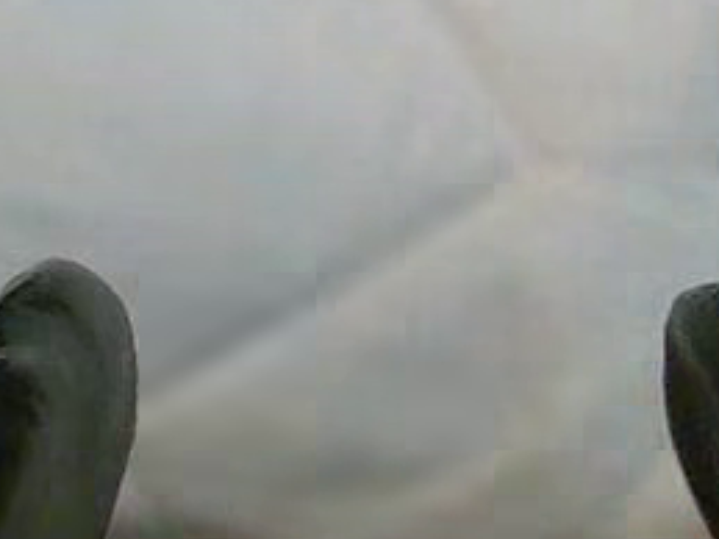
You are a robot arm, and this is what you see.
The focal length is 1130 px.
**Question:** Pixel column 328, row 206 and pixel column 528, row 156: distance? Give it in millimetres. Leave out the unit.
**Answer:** 36

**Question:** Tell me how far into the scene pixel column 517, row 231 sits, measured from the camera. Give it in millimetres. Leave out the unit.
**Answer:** 194

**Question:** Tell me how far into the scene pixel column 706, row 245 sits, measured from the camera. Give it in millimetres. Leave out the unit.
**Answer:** 199

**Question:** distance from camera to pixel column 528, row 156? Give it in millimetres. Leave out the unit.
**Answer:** 195

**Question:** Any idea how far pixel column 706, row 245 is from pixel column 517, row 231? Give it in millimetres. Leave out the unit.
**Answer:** 34

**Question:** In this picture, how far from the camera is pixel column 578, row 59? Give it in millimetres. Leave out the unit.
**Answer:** 198

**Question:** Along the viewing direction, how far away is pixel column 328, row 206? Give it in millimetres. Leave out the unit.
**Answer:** 190

